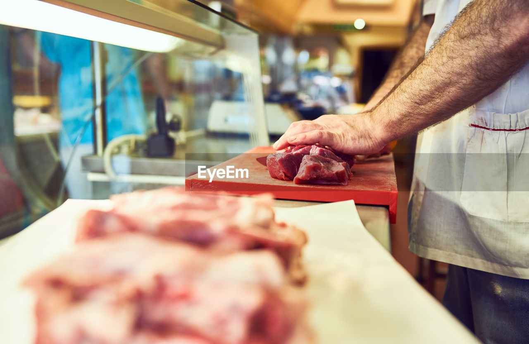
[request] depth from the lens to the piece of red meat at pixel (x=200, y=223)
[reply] Looks like 50.0cm.
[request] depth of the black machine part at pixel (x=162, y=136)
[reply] Looks like 124.6cm.
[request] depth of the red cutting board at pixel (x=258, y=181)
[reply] Looks like 75.1cm.
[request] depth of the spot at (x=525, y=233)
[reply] Looks like 77.5cm.
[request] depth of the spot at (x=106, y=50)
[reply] Looks like 128.6cm.
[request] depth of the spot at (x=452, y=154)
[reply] Looks like 86.8cm.
